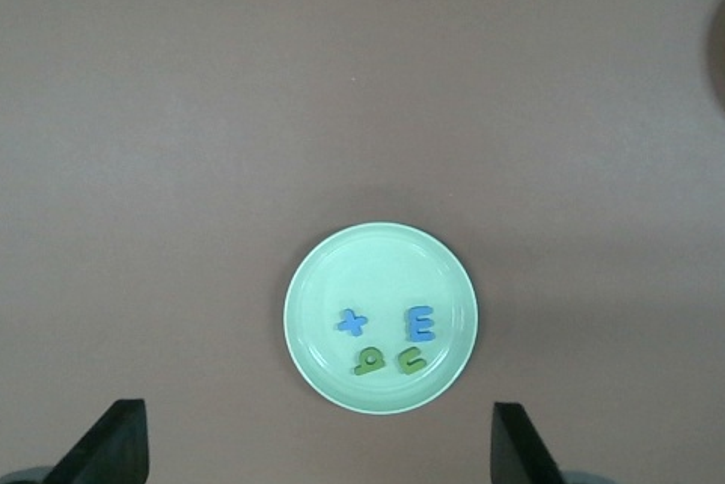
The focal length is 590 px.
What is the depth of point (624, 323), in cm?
63.4
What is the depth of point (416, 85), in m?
0.620
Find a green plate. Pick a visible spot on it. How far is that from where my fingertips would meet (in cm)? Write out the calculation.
Where the fingertips would meet: at (319, 435), depth: about 16.4 cm
Green plate: at (379, 305), depth: about 62.4 cm
Ahead = object depth - fingertip depth = 62.4 - 16.4 = 46.0 cm
Right of the fingertips: about 3.5 cm
Down from the fingertips: about 3.5 cm
Distance = sqrt(ahead^2 + right^2 + down^2) = sqrt(46.0^2 + 3.5^2 + 3.5^2) = 46.3 cm
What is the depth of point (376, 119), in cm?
62.1
